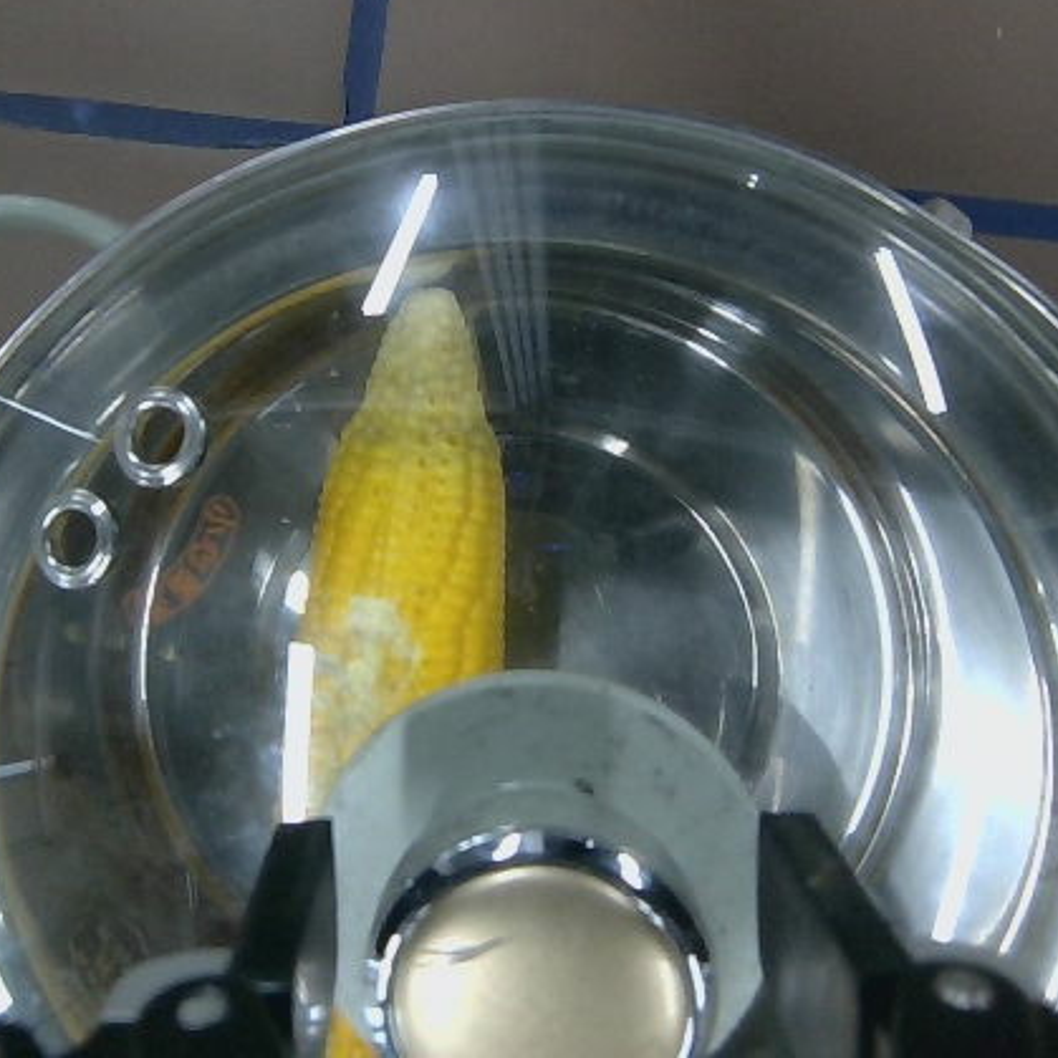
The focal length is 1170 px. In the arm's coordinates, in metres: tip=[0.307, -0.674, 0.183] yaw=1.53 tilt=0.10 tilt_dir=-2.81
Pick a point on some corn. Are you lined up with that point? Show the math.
Corn: pixel (405, 602)
Spot straight below the gripper: (543, 874)
Error right in the image ≈ -0.026 m
Error up in the image ≈ 0.026 m
Image right, in the arm's axes = (cos(yaw), sin(yaw)) = (cos(1.53), sin(1.53)) = (0.041, 0.999)
Image up, in the arm's axes = (-sin(yaw), cos(yaw)) = (-0.999, 0.041)
Move = error right × image right + error up × image up = -0.026 × (0.041, 0.999) + 0.026 × (-0.999, 0.041) = (-0.027, -0.025) m
Target = tip + move = (0.307, -0.674) + (-0.027, -0.025) = (0.280, -0.699) m
Length of the move = √((-0.027)² + (-0.025)²) = 0.037 m
Lined up (within 0.02 m)? 0.037 ≥ 0.02, so no
